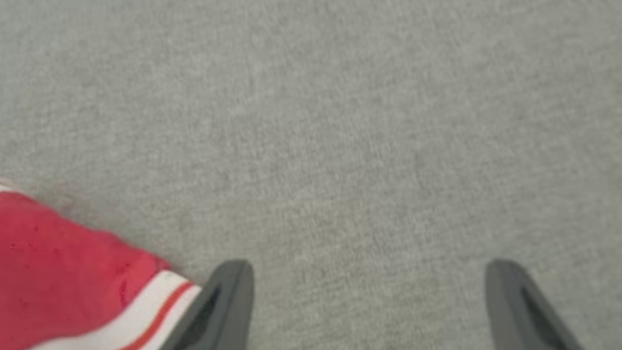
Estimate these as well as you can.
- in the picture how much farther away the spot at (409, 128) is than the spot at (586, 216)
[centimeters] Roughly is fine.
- 3 centimeters
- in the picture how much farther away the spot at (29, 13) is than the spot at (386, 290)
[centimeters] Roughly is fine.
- 14 centimeters
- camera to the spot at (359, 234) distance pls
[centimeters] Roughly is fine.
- 18 centimeters
